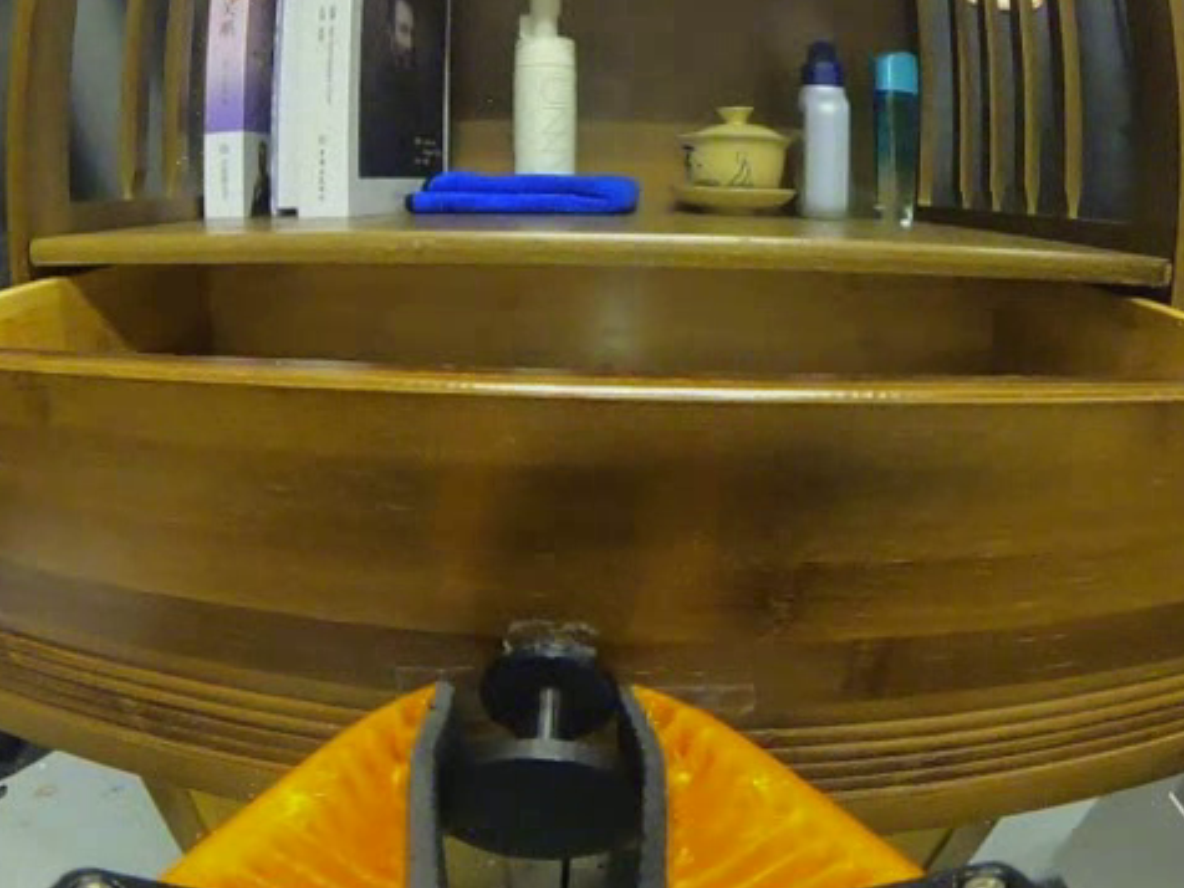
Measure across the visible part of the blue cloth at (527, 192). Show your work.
Actual size ≈ 14.3 cm
Opposite edges: (416, 192), (638, 192)
Size in pixels = 638 - 416 = 222 px
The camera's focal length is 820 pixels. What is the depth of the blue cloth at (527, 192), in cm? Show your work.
Depth = focal length * actual size / size in pixels = 820 * 14.3 / 222 = 52.8 cm
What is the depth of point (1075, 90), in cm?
36.6
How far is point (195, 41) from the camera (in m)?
0.467
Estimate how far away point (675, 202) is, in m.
0.594
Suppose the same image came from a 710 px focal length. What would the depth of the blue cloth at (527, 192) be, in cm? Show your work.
Depth = focal length * actual size / size in pixels = 710 * 14.3 / 222 = 45.7 cm
